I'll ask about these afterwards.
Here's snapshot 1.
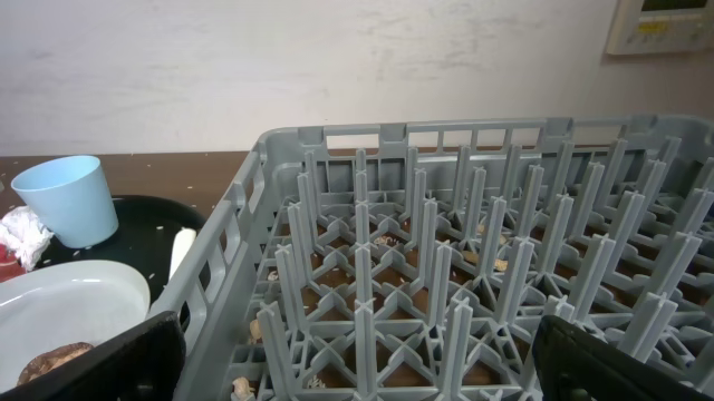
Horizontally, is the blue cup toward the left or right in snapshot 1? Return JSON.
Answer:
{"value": "left"}
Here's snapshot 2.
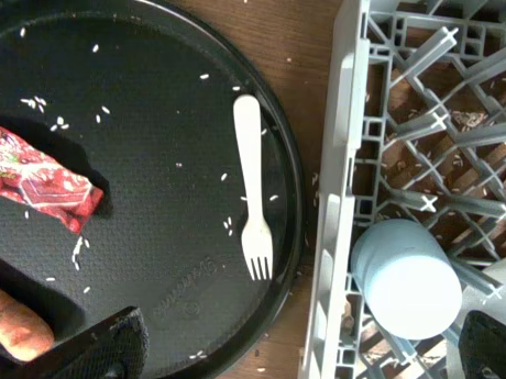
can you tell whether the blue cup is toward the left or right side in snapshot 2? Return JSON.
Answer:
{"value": "right"}
